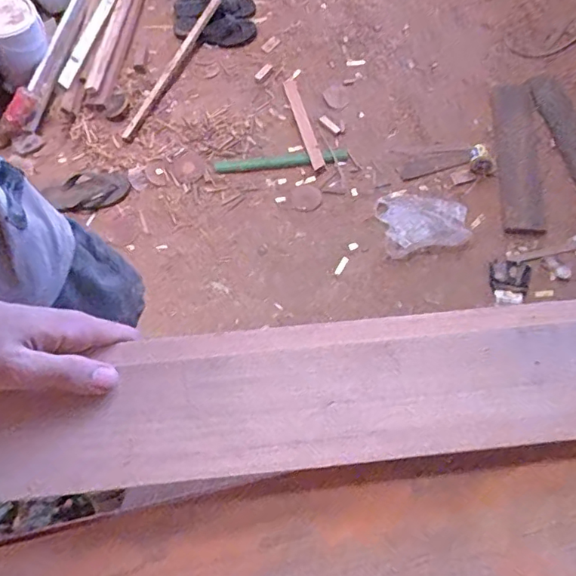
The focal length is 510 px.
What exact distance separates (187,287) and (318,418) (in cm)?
116.3

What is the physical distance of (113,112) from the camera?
1648 mm

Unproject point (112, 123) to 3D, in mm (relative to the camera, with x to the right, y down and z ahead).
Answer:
(-560, -526, 1640)

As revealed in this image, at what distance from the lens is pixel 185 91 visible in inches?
67.24

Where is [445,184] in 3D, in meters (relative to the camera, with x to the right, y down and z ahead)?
(0.470, -0.309, 1.534)

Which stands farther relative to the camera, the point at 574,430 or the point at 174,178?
the point at 174,178

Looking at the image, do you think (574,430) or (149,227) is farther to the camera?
(149,227)

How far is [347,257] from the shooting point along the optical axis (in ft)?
4.79

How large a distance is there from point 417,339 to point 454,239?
3.795 ft

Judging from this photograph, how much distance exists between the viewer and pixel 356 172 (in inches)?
61.22

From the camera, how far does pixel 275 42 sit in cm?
177.5

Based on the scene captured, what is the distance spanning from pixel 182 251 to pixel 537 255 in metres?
1.02

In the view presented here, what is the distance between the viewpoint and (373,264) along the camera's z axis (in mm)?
1456

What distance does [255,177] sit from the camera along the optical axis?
5.117 feet

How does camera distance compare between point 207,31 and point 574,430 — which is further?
point 207,31

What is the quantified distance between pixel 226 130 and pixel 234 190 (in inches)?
9.12

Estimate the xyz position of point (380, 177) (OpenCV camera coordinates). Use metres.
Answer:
(0.279, -0.334, 1.554)

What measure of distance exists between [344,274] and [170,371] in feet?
3.78

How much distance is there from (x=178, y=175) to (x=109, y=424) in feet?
4.36

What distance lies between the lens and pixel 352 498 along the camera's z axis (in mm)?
323

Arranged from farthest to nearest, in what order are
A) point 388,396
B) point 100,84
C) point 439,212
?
point 100,84 → point 439,212 → point 388,396

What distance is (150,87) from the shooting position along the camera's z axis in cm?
169.7

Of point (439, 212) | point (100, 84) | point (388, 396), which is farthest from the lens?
point (100, 84)
